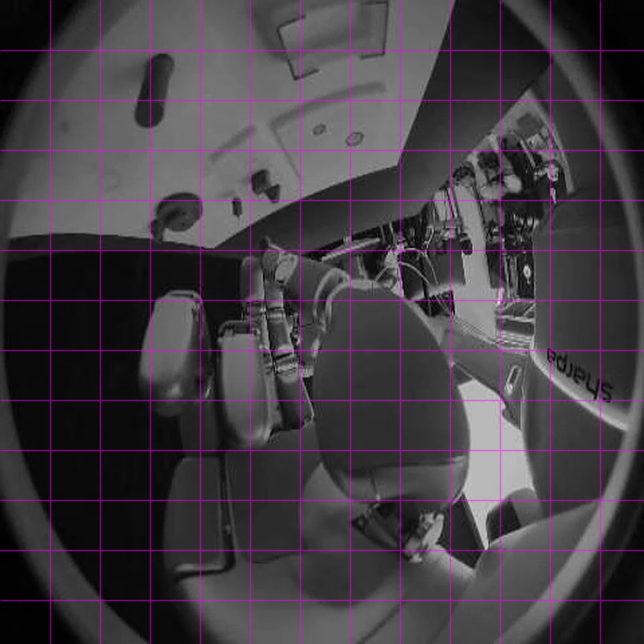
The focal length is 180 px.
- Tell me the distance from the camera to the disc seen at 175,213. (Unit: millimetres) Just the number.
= 165
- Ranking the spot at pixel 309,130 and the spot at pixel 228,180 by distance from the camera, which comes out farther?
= spot at pixel 228,180
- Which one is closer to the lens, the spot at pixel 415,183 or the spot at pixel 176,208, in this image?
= spot at pixel 176,208
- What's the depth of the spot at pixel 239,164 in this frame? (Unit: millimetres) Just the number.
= 160
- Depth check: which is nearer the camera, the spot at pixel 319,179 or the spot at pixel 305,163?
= spot at pixel 305,163
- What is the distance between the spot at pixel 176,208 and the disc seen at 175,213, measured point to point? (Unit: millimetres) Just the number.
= 9
